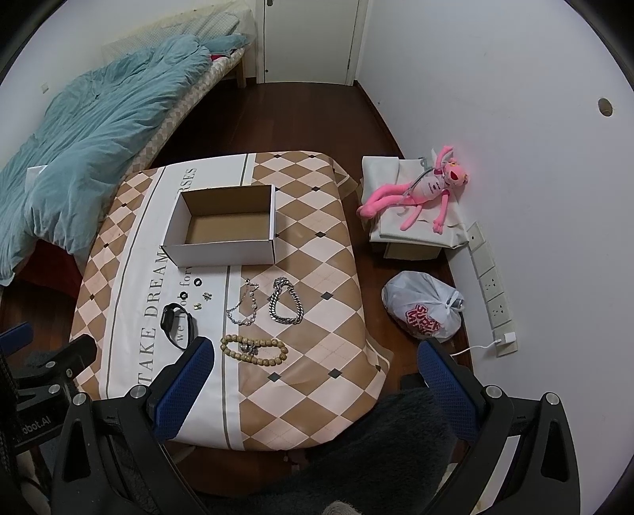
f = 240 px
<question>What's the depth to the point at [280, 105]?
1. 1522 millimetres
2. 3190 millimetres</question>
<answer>1</answer>
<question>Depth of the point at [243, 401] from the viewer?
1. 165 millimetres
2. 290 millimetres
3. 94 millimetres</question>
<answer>2</answer>
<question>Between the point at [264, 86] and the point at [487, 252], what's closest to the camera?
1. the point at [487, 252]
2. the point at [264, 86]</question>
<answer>1</answer>
